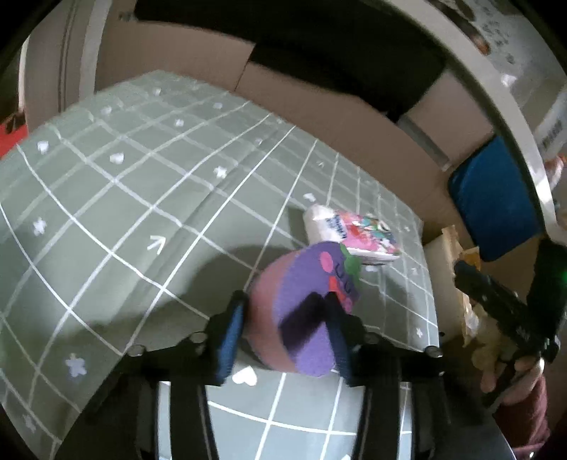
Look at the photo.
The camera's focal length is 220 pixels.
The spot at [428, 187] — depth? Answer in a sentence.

I'd estimate 36.9 cm.

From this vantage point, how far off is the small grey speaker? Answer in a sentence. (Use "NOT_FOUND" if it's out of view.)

NOT_FOUND

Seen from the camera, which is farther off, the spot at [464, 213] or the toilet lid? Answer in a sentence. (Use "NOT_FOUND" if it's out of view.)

NOT_FOUND

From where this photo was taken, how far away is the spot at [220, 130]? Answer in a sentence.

The spot at [220, 130] sits about 24.0 cm away.

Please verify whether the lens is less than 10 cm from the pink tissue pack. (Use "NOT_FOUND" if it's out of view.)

no

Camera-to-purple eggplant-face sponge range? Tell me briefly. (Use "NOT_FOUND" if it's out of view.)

Maybe 10.8 cm.

